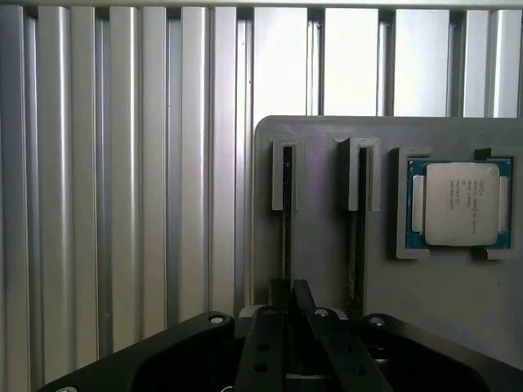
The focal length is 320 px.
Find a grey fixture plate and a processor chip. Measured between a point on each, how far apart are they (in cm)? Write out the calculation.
Grey fixture plate: pixel (463, 296), depth: about 17.6 cm
Processor chip: pixel (462, 189), depth: about 16.0 cm
Gap across the image: about 5.9 cm
Depth gap = 17.6 - 16.0 = 1.6 cm
Straight-line distance = sqrt(gap across the image^2 + depth gap^2) = sqrt(5.9^2 + 1.6^2) = 6.1 cm
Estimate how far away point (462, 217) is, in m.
0.16
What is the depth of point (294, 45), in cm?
18.1
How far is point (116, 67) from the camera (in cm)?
18.2
